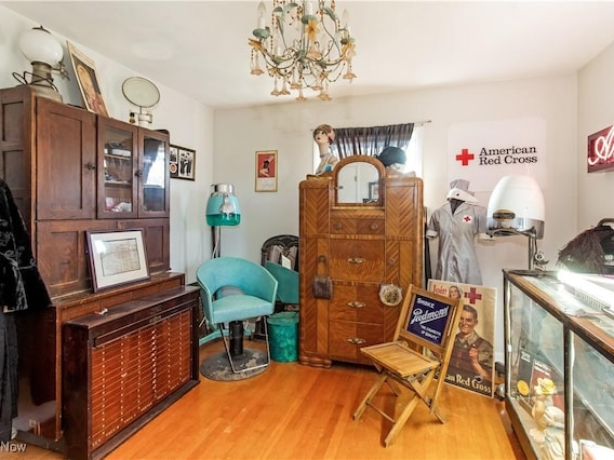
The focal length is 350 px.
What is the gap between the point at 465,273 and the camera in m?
2.97

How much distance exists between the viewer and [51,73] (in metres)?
2.16

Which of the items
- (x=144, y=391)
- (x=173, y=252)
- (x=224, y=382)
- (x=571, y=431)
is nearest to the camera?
(x=571, y=431)

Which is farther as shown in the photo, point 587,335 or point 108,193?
point 108,193

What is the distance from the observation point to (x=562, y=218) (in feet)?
9.91

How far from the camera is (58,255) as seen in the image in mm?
2052

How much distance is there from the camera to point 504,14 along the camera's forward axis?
2.08m

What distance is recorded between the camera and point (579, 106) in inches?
115

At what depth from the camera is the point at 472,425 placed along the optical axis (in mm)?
2226

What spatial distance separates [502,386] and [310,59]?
2.60 m

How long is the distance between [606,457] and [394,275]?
1.65m

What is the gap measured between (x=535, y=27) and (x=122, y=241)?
10.0 feet

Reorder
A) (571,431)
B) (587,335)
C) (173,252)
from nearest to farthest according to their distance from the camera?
(587,335) → (571,431) → (173,252)

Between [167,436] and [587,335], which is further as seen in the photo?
[167,436]

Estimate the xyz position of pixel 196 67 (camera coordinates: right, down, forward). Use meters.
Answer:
(-0.92, -1.35, 2.93)

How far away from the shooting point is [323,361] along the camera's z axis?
3.04m

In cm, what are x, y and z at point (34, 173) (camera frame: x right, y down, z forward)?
(-146, -30, 190)

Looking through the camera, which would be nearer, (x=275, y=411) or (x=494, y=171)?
(x=275, y=411)

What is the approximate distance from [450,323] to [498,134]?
190 cm

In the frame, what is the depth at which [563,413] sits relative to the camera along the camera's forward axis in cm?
164

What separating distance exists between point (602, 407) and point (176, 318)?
2.43 meters

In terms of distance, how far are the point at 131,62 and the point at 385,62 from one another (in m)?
2.02

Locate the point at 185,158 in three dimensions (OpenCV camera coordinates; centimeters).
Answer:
(-126, -74, 366)
